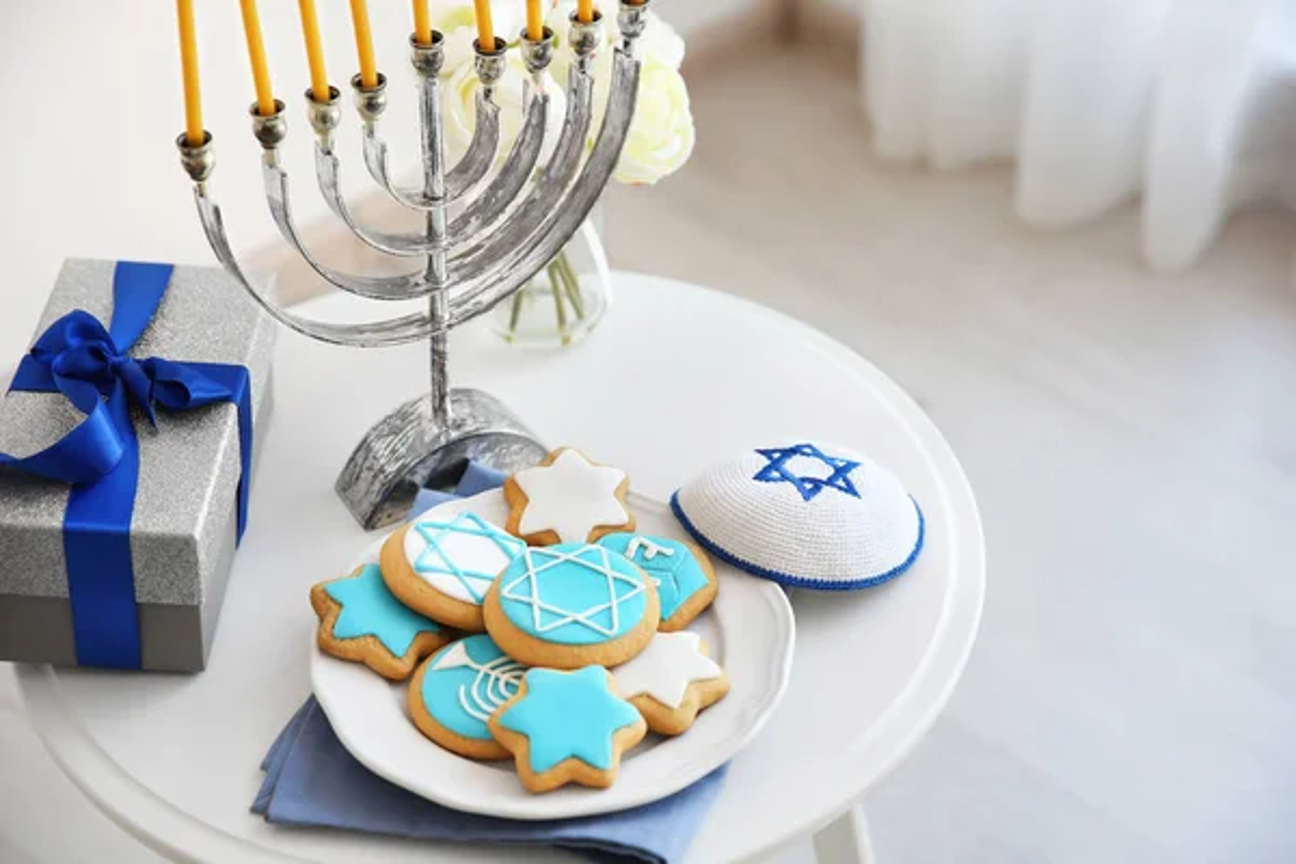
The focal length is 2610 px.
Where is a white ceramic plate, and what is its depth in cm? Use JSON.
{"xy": [644, 767], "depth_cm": 125.4}
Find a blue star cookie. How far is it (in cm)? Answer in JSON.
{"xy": [567, 729], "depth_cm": 123.8}
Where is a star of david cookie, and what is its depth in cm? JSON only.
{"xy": [571, 608], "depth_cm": 129.5}
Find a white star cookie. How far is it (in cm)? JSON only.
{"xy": [567, 500], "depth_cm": 138.5}
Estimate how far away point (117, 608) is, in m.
1.306
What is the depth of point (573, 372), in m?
1.550
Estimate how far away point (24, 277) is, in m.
1.955
